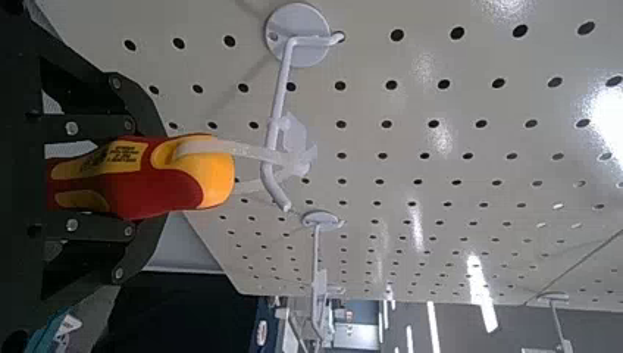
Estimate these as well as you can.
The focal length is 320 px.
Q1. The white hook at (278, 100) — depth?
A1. The depth is 13.0 centimeters.

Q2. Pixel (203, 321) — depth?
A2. The depth is 151.5 centimeters.

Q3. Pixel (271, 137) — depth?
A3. The depth is 11.8 centimeters.

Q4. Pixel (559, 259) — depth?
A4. The depth is 32.2 centimeters.

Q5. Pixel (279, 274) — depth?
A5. The depth is 40.6 centimeters.

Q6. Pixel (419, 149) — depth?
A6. The depth is 21.7 centimeters.

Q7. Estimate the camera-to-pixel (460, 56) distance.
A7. That's 16.4 centimeters.

